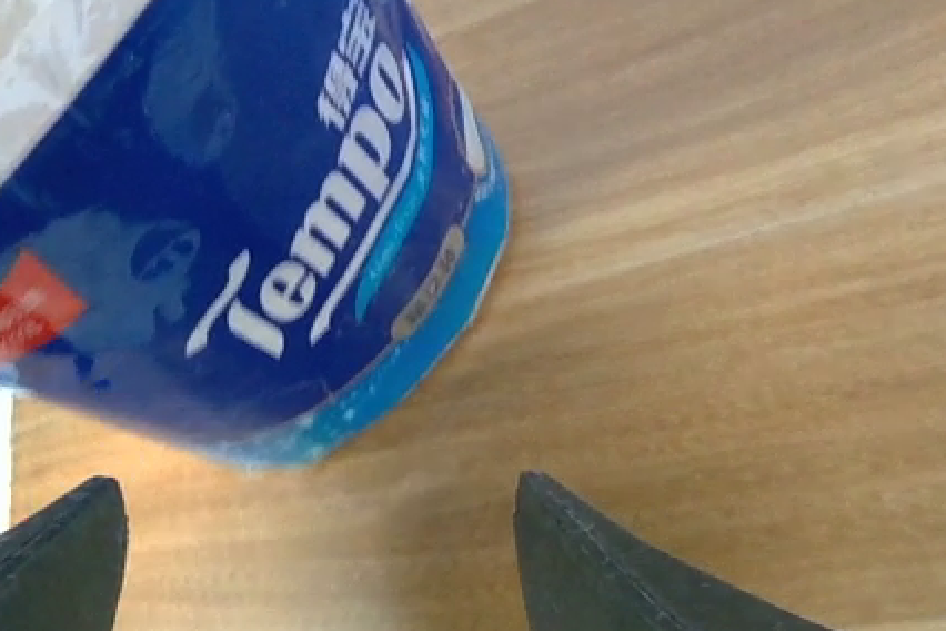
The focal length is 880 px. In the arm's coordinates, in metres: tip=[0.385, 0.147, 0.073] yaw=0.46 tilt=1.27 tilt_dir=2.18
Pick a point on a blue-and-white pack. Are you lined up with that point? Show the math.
Blue-and-white pack: pixel (149, 181)
Spot straight below the gripper: (415, 541)
Gap right in the picture ≈ 0.006 m, after correcting for the viewing angle (in raw pixels, the point is left of the landing spot)
Gap up in the picture ≈ 0.028 m
Picture right, in the arm's axes = (cos(yaw), sin(yaw)) = (cos(0.46), sin(0.46)) = (0.896, 0.444)
Picture up, in the arm's axes = (-sin(yaw), cos(yaw)) = (-0.444, 0.896)
Move = gap right × picture right + gap up × picture up = 0.006 × (0.896, 0.444) + 0.028 × (-0.444, 0.896) = (-0.007, 0.028) m
Goal = tip + move = (0.385, 0.147) + (-0.007, 0.028) = (0.378, 0.175) m
Length of the move = √((-0.007)² + 0.028²) = 0.029 m
Lined up (within 0.02 m)? 0.029 ≥ 0.02, so no
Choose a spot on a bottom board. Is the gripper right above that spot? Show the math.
Bottom board: pixel (705, 289)
Spot straight below the gripper: (415, 541)
Gap right in the picture ≈ 0.064 m
Gap up in the picture ≈ 0.044 m
Picture right, in the arm's axes = (cos(yaw), sin(yaw)) = (cos(0.46), sin(0.46)) = (0.896, 0.444)
Picture up, in the arm's axes = (-sin(yaw), cos(yaw)) = (-0.444, 0.896)
Move = gap right × picture right + gap up × picture up = 0.064 × (0.896, 0.444) + 0.044 × (-0.444, 0.896) = (0.038, 0.068) m
Goal = tip + move = (0.385, 0.147) + (0.038, 0.068) = (0.423, 0.215) m
Length of the move = √(0.038² + 0.068²) = 0.078 m
Lined up (within 0.02 m)? 0.078 ≥ 0.02, so no
